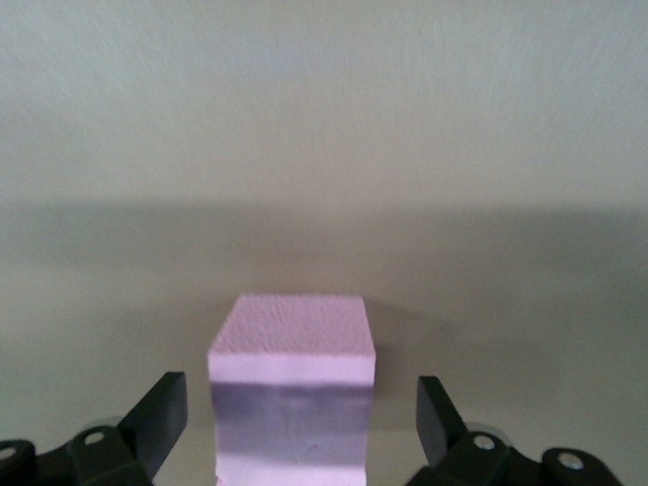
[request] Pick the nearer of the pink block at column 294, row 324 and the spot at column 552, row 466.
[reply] the spot at column 552, row 466
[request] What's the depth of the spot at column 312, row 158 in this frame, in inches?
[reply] approx. 6.8in
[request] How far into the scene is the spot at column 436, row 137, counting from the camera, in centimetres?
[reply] approx. 17.1cm
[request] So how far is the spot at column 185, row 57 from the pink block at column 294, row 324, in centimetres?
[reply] approx. 12.0cm
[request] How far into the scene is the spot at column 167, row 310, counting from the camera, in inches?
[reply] approx. 7.6in
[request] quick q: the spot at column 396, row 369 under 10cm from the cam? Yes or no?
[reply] no
